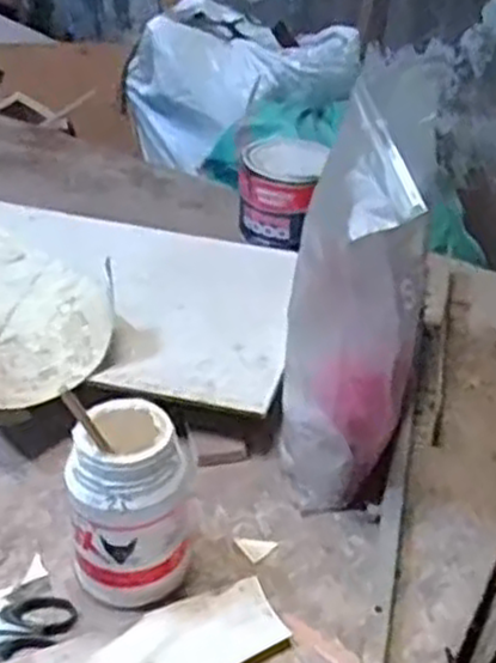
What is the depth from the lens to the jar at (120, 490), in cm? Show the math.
Opposite edges: (126, 397), (126, 608)
True size parallel to the image plane ≈ 14.5 cm
Size in pixels = 608 − 397 = 211 px
Focal length ≈ 870 px
Depth = focal length × true size / size in pixels = 870 × 14.5 / 211 = 59.8 cm
